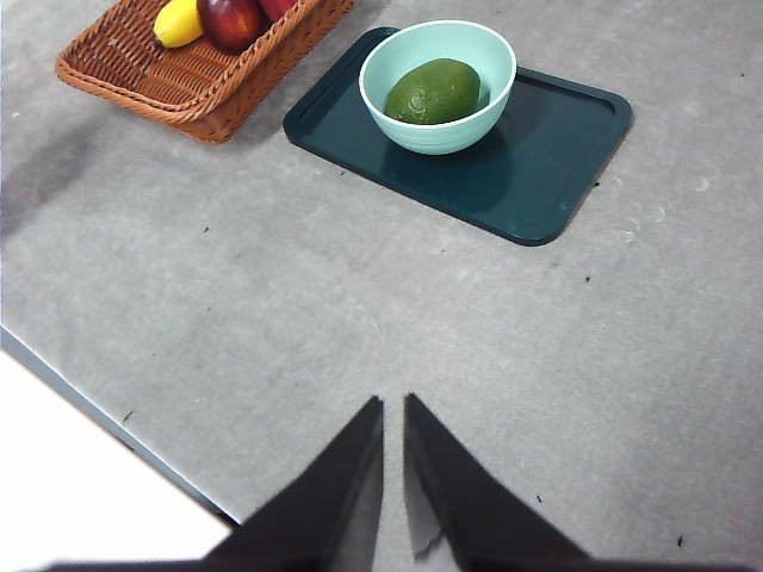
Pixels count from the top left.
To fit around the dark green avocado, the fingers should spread 7 centimeters.
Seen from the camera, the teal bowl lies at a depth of 39 centimeters.
